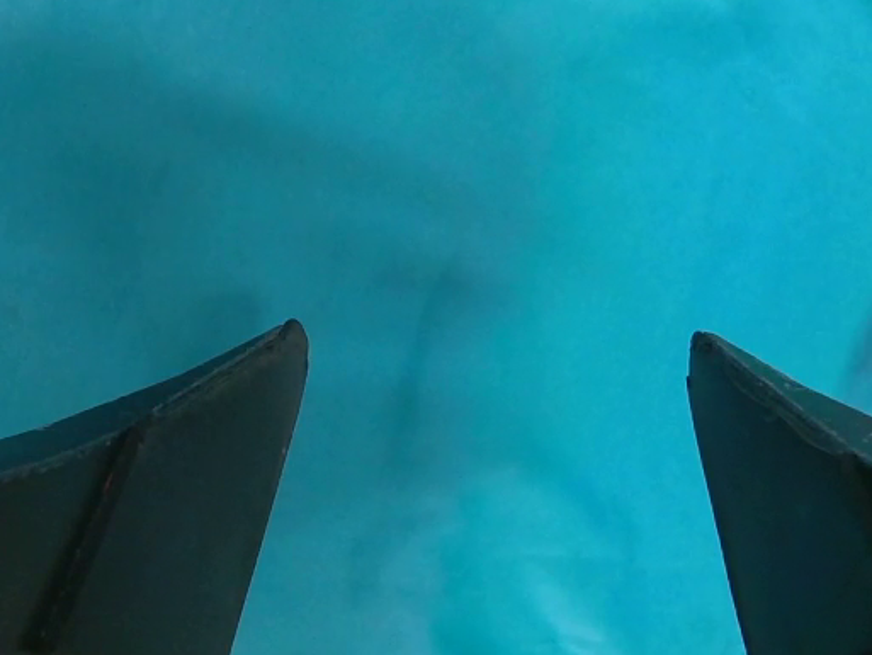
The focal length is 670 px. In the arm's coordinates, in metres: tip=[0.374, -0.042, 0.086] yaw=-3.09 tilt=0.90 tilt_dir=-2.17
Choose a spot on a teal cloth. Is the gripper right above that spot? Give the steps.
Teal cloth: pixel (510, 119)
Where the gripper would land: (367, 284)
Error right in the image ≈ 0.053 m
Error up in the image ≈ 0.049 m
Image right, in the arm's axes = (cos(yaw), sin(yaw)) = (cos(-3.09), sin(-3.09)) = (-0.999, -0.052)
Image up, in the arm's axes = (-sin(yaw), cos(yaw)) = (0.052, -0.999)
Move = error right × image right + error up × image up = 0.053 × (-0.999, -0.052) + 0.049 × (0.052, -0.999) = (-0.050, -0.052) m
New position = tip + move = (0.374, -0.042) + (-0.050, -0.052) = (0.324, -0.094) m
Length of the move = √((-0.050)² + (-0.052)²) = 0.072 m
Lined up (within 0.02 m)? 0.072 ≥ 0.02, so no
